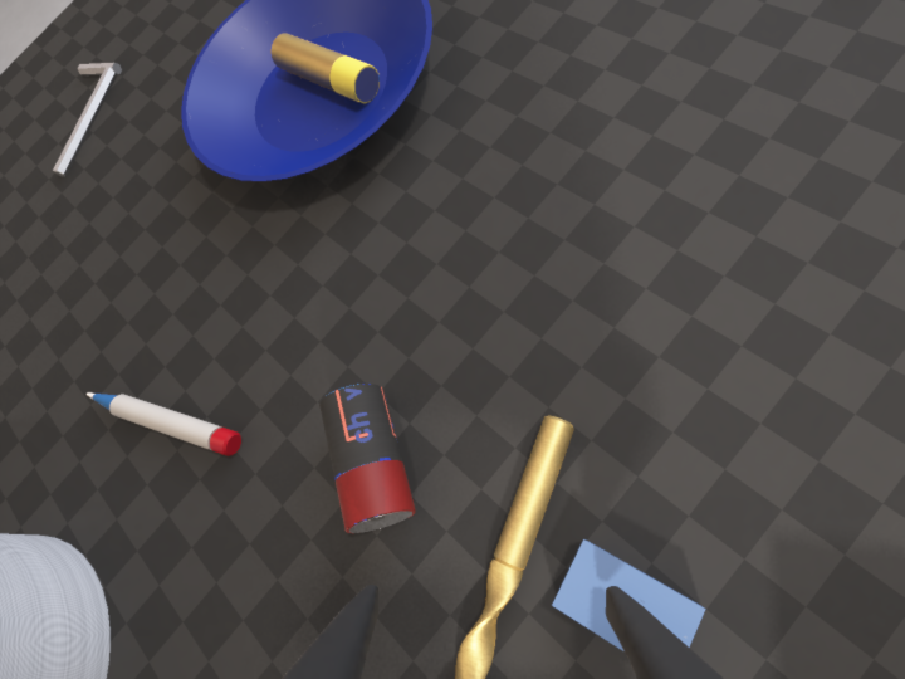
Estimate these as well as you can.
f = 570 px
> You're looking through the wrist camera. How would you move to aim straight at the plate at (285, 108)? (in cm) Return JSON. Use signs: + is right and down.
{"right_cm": -10.4, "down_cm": -19.0}
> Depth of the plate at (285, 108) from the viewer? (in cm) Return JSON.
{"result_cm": 31.3}
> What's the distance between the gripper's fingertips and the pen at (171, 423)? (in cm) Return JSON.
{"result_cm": 16.6}
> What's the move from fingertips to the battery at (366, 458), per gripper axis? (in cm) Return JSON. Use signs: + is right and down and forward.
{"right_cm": -4.3, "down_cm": -3.0, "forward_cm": 4.1}
